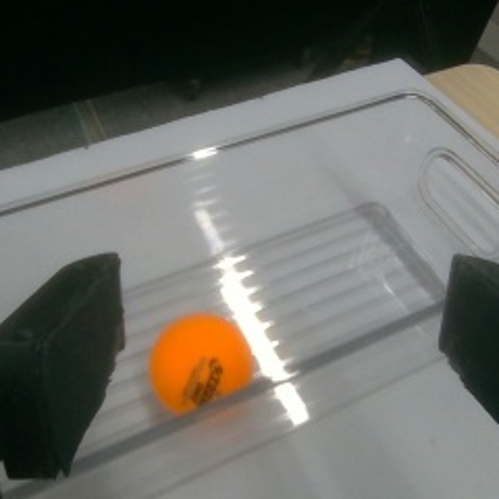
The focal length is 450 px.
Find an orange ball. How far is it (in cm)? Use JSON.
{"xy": [202, 356], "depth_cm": 16.3}
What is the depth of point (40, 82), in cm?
109.6
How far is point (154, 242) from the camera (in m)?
0.22
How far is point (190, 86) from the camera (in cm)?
134.8
